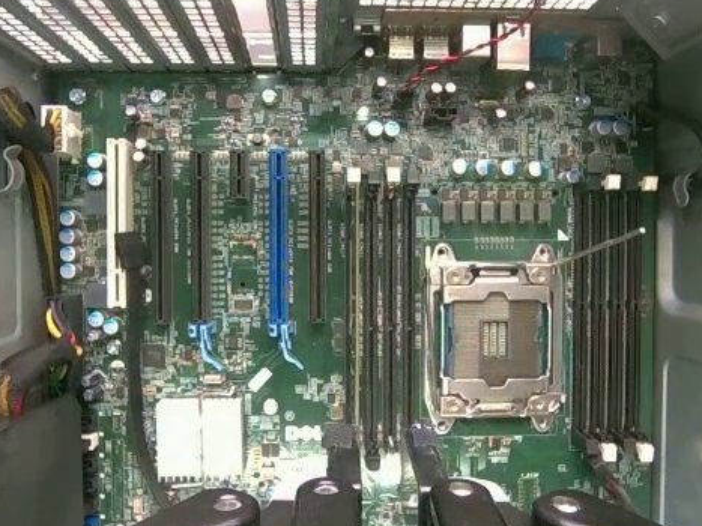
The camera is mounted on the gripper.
Operator: Checking: how far is the point at (358, 397) from the motherboard located at (211, 119)? Tell me briefly.
Robot: The distance separating the point at (358, 397) and the motherboard located at (211, 119) is roughly 16.7 centimetres.
Operator: How far does the point at (311, 302) sit from the point at (373, 475)? Tell me briefly.
Robot: The Euclidean distance from the point at (373, 475) to the point at (311, 302) measures 10.0 centimetres.
Operator: The point at (469, 290) to the point at (215, 525), how far? Tell me briefly.
Robot: The straight-line distance between the point at (469, 290) and the point at (215, 525) is 24.1 centimetres.
Operator: Estimate how far from the lens the motherboard located at (211, 119) is. Tell me briefly.
Robot: In this image, the depth of the motherboard located at (211, 119) is roughly 31.2 centimetres.
Operator: How far away from the viewer does the point at (311, 302) sit? Tell me briefly.
Robot: From where the picture was taken, the point at (311, 302) is about 31.3 centimetres away.
Operator: Depth reading at the point at (469, 290)? Tell me briefly.
Robot: The camera sees the point at (469, 290) at a depth of 31.6 centimetres.
Operator: Does the camera see the point at (215, 525) from a shorter distance than the point at (124, 460)? Write 1 for yes and 0 for no.
Robot: 1
Operator: Now find how far the point at (124, 460) is from the point at (417, 377). Tell me briefly.
Robot: Going straight from the point at (417, 377) to the point at (124, 460) covers 16.3 centimetres.
